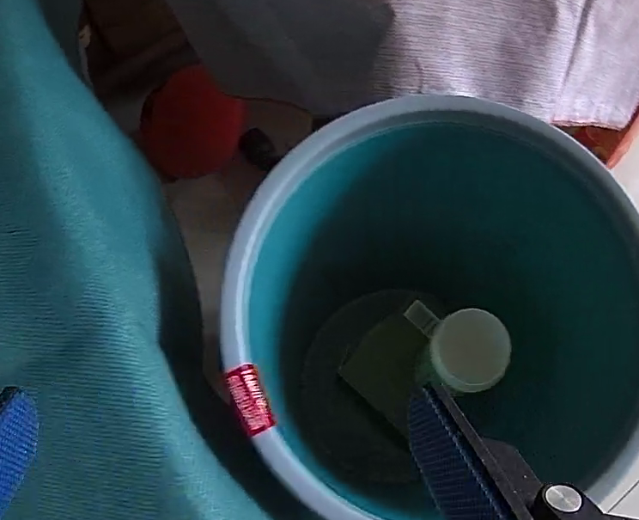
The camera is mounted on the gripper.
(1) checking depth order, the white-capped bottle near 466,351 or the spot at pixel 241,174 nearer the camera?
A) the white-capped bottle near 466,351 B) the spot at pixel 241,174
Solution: A
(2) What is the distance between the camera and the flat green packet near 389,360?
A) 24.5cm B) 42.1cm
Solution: B
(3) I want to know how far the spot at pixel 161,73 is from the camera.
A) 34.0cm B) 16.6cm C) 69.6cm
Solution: C
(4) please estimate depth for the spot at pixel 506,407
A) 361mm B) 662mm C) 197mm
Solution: A
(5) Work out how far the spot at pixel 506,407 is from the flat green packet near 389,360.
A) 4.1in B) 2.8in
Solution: A
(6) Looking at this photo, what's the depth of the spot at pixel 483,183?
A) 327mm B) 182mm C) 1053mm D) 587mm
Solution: A
